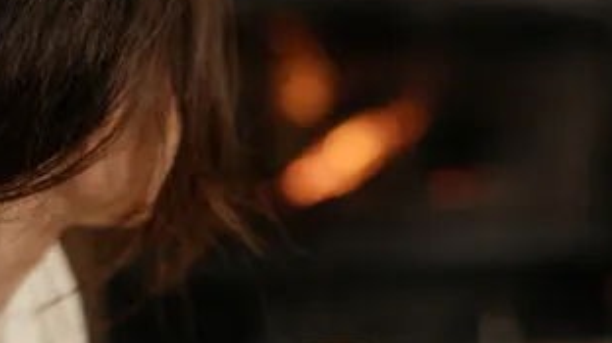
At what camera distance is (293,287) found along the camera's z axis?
6.41ft

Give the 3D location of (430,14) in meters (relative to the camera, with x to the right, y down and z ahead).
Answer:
(0.15, -0.19, 1.92)

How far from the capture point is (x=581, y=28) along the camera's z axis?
6.36 ft

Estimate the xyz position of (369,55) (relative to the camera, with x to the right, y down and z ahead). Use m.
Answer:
(0.08, -0.14, 1.93)

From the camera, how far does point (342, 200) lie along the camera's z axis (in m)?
1.93

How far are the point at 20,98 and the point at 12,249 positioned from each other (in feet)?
0.50

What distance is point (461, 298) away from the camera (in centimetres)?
198

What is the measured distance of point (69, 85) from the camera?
2.51 ft

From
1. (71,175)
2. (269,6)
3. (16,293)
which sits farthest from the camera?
(269,6)

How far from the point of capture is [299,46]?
6.28 ft

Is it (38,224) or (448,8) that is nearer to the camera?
(38,224)

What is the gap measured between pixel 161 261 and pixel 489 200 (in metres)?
0.97

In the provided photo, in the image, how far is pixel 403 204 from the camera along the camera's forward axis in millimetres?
1950

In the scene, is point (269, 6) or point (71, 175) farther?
point (269, 6)

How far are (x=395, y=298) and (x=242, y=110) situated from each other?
0.31m

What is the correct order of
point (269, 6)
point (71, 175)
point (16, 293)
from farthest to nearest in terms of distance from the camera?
point (269, 6) → point (16, 293) → point (71, 175)

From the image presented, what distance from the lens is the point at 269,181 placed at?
6.25 feet

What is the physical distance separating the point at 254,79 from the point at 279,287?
257 millimetres

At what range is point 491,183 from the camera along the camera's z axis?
1.97 m

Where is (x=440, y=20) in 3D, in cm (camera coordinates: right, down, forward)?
(16, -18, 193)

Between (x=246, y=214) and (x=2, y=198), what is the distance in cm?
98

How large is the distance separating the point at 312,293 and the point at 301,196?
0.13 m

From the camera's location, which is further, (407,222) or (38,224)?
(407,222)
